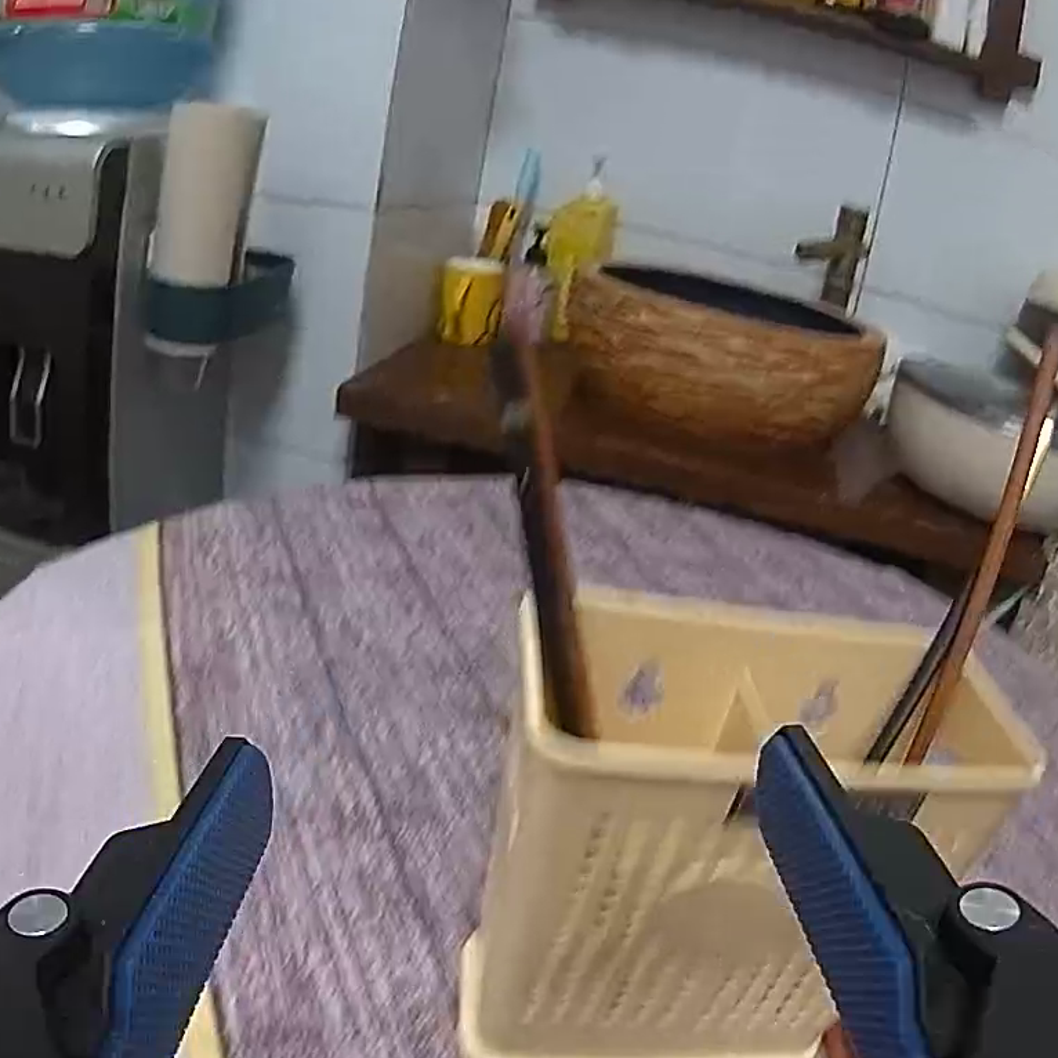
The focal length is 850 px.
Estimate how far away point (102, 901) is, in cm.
7.5
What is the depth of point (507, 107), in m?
1.146
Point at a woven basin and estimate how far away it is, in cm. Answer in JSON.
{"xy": [728, 363], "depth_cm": 80.9}
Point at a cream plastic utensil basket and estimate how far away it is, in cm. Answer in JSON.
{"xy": [636, 944], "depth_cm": 20.6}
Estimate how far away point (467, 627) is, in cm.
48.8
